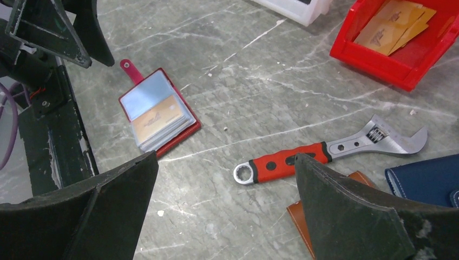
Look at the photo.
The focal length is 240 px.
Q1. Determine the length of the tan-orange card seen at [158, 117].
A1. 9 cm.

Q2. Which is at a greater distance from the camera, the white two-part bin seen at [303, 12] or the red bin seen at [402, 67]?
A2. The white two-part bin.

